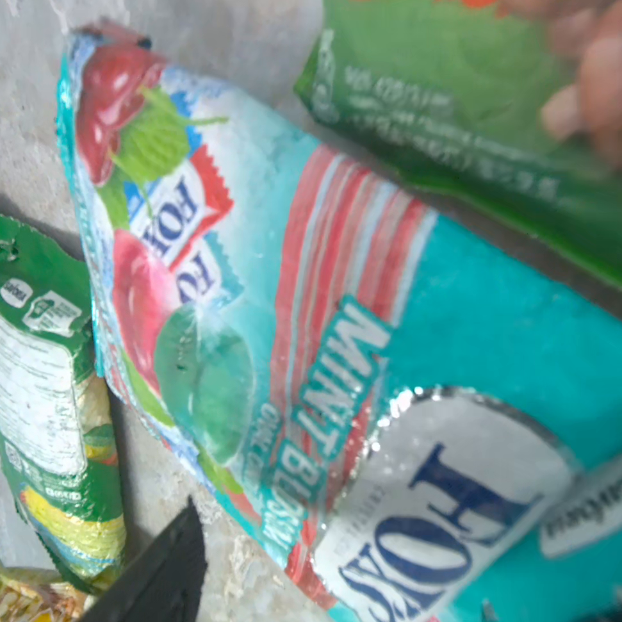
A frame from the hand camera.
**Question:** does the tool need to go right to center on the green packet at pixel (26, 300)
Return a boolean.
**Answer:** False

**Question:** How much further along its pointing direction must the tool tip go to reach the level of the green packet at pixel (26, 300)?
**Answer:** Looks like 93 millimetres.

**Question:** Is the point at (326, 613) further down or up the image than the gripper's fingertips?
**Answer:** The point at (326, 613) is further down in the image.

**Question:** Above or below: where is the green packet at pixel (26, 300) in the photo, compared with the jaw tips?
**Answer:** The green packet at pixel (26, 300) appears above the jaw tips in the photo.

